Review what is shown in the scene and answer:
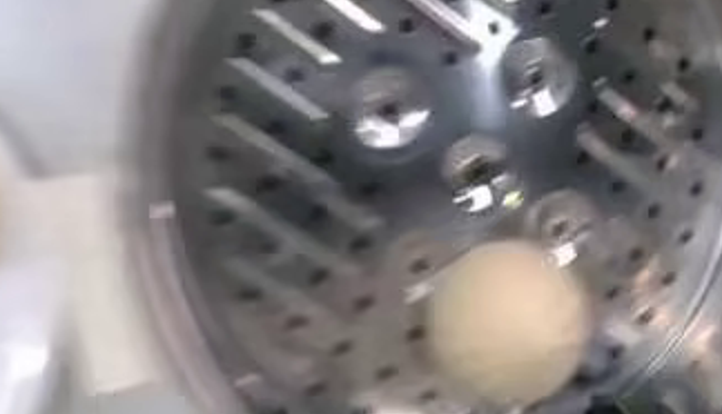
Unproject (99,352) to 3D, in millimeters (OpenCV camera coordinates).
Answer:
(-97, 54, 275)

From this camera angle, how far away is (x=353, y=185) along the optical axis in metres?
0.332

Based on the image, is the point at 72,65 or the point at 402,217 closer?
the point at 402,217

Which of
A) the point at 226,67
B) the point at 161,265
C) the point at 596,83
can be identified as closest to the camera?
the point at 161,265

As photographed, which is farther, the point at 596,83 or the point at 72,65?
the point at 72,65

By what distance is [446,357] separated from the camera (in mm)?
336

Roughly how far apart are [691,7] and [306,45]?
186mm

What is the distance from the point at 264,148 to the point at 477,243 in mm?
109

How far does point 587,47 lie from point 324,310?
17.4cm

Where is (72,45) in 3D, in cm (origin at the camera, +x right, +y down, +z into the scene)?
(-16.5, -9.2, 43.7)

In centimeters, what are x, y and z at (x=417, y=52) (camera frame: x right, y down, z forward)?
(2.6, -6.8, 32.9)

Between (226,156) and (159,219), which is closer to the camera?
(159,219)

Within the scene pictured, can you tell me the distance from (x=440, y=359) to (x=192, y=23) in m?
0.183

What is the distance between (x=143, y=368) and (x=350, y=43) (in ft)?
0.522

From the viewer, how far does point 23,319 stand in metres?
0.432

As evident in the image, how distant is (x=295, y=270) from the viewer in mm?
329

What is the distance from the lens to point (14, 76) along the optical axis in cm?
43.2

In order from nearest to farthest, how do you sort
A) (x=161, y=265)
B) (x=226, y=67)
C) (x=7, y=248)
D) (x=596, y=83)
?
(x=161, y=265), (x=226, y=67), (x=596, y=83), (x=7, y=248)

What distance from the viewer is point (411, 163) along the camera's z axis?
1.101ft

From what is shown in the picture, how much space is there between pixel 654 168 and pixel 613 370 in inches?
4.04

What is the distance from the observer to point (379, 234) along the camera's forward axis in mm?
337

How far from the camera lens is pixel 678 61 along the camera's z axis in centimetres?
35.3

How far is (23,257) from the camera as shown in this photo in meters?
0.427
